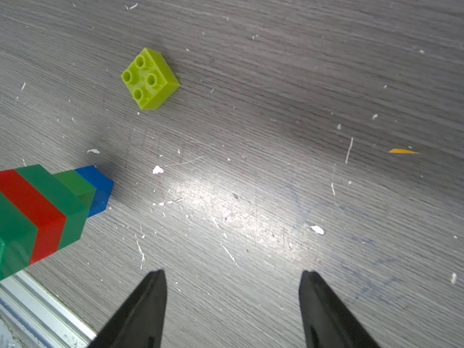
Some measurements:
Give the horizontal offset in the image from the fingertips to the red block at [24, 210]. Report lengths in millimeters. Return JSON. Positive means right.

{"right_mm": -149}

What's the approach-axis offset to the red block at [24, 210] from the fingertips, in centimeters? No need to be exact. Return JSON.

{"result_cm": 7}

